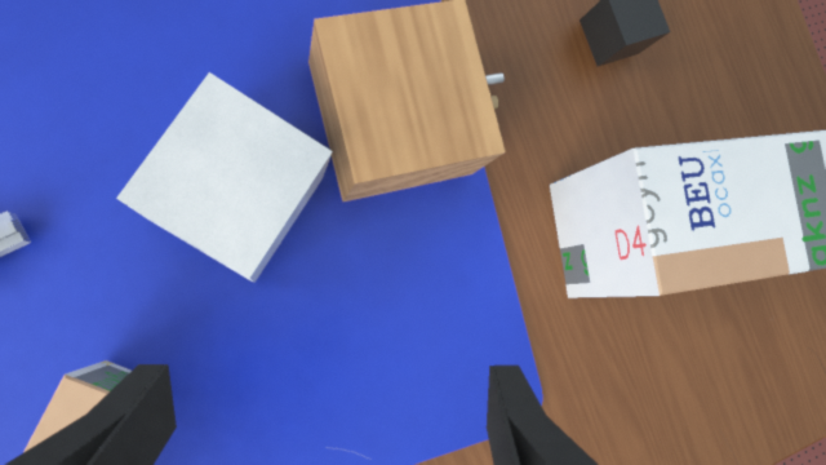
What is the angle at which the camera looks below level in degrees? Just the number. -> 75
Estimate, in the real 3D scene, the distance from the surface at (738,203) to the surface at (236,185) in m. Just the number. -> 0.17
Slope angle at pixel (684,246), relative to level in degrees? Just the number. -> 0
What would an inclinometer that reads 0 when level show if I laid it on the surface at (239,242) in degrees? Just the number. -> 0
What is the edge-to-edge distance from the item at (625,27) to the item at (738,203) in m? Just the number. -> 0.05
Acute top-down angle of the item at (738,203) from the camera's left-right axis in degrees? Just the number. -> 8
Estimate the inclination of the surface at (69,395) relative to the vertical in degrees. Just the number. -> 90
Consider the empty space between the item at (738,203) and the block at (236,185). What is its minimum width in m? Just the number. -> 0.10
